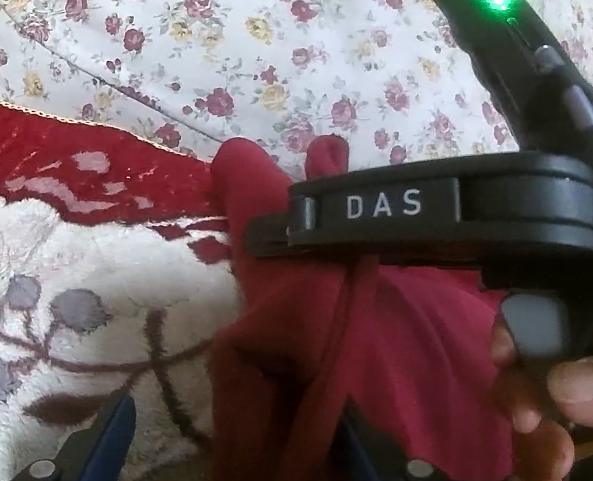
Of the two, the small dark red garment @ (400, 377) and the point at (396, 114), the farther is the point at (396, 114).
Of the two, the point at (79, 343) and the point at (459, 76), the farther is the point at (459, 76).
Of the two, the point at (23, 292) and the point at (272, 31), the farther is the point at (272, 31).
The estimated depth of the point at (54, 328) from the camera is 12.5 cm.
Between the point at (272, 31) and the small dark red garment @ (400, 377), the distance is 29.0 cm.
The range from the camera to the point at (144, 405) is 11.8 cm.
